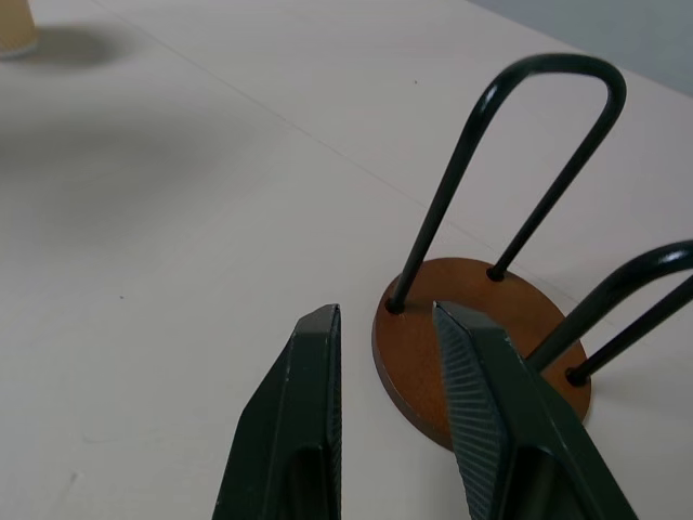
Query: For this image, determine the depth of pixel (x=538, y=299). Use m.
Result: Approximately 0.221 m.
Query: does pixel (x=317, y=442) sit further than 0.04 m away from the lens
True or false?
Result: True.
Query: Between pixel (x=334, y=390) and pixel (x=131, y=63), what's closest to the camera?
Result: Pixel (x=334, y=390).
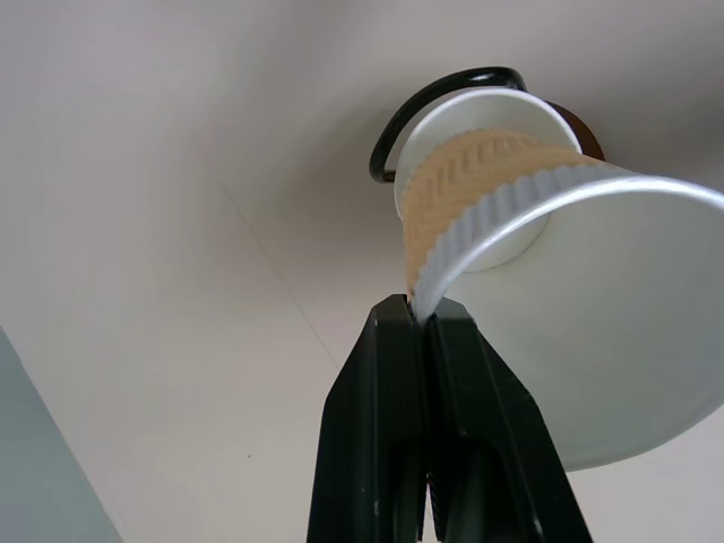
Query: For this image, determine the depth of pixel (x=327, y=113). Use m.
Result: Approximately 0.315 m.
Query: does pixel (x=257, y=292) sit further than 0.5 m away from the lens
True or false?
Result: False.
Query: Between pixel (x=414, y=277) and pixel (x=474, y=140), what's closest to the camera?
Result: Pixel (x=414, y=277).
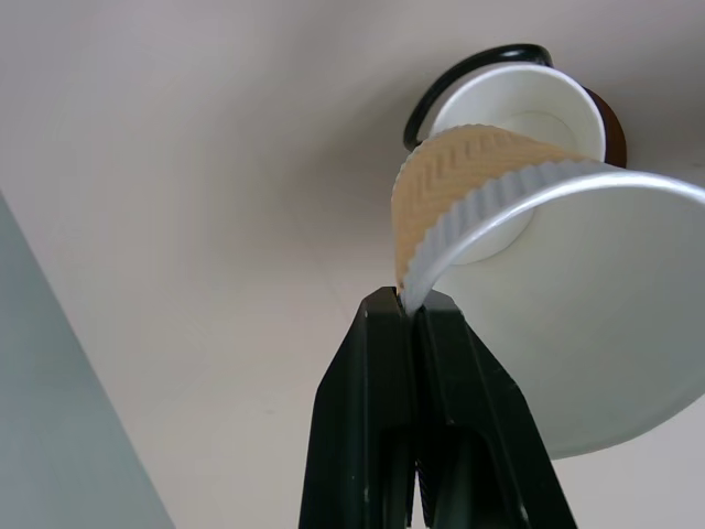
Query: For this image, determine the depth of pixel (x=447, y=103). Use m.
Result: Approximately 0.181 m.
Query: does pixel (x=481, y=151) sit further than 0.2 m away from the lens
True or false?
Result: False.
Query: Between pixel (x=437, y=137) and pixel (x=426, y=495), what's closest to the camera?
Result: Pixel (x=426, y=495).
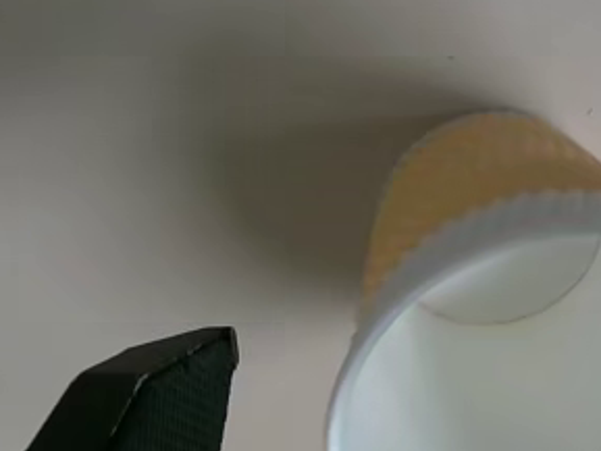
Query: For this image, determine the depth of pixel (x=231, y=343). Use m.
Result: Approximately 0.105 m.
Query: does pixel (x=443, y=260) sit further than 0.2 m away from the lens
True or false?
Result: False.
